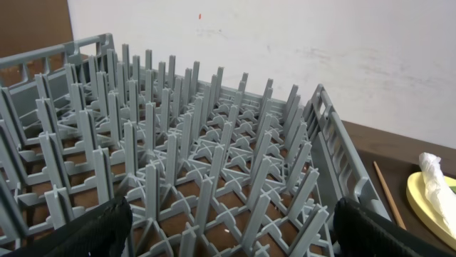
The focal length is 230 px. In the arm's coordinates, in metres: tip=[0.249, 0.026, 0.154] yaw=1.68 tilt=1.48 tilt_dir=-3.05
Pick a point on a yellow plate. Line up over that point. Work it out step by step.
Yellow plate: pixel (431, 218)
Going straight down, the gripper lands: below the image
Offset right in the image ≈ 0.334 m
Offset up in the image ≈ 0.157 m
Image right, in the arm's axes = (cos(yaw), sin(yaw)) = (cos(1.68), sin(1.68)) = (-0.109, 0.994)
Image up, in the arm's axes = (-sin(yaw), cos(yaw)) = (-0.994, -0.109)
Move = offset right × image right + offset up × image up = 0.334 × (-0.109, 0.994) + 0.157 × (-0.994, -0.109) = (-0.192, 0.315) m
Target = tip + move = (0.249, 0.026) + (-0.192, 0.315) = (0.057, 0.341) m
Distance to move = √((-0.192)² + 0.315²) = 0.369 m
Lined up already (within 0.02 m)? 0.369 ≥ 0.02, so no
